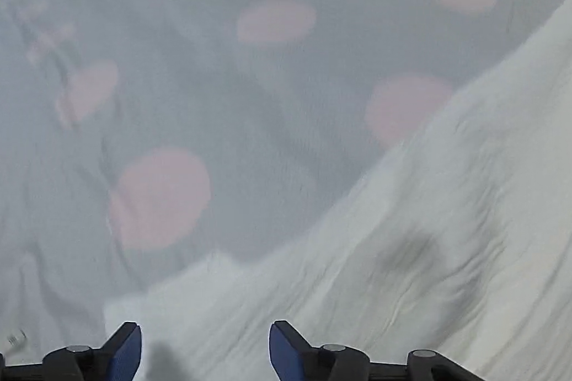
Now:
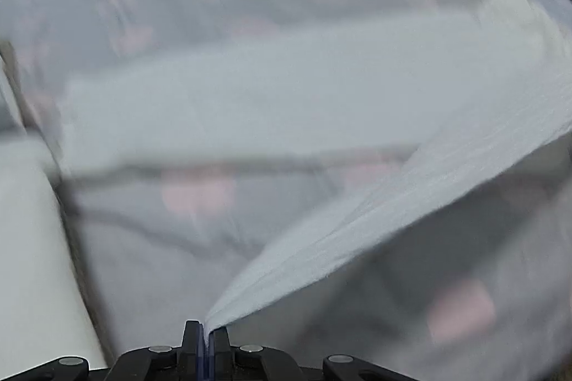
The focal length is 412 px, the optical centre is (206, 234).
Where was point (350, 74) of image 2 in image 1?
[460, 63]
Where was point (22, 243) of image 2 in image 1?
out of view
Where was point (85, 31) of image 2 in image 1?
[15, 97]
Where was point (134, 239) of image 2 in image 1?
out of view
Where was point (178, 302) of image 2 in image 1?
out of view
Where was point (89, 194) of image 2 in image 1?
out of view
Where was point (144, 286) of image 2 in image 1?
out of view
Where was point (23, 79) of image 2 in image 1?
out of view
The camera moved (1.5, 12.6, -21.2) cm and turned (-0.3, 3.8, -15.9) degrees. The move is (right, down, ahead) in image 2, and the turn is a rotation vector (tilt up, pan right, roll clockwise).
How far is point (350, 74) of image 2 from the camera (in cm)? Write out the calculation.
Match in image 1: (460, 63)
Lens distortion: too large to triangulate
Depth by eye: about 45.9 cm
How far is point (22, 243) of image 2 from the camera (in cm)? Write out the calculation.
Match in image 1: out of view, so can't triangulate
Depth by eye: about 28.2 cm
